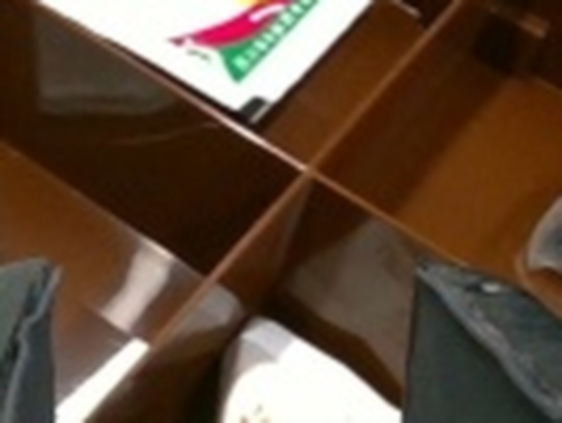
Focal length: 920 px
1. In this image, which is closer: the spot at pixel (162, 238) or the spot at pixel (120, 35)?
the spot at pixel (162, 238)
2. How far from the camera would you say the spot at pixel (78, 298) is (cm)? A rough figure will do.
20 cm
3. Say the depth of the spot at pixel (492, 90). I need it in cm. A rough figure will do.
28 cm
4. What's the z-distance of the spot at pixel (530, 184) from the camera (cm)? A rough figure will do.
26 cm
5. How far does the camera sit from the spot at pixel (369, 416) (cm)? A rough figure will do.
19 cm
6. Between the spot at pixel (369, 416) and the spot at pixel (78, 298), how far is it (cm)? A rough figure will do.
7 cm
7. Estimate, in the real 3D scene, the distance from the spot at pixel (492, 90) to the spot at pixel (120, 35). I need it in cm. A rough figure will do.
11 cm
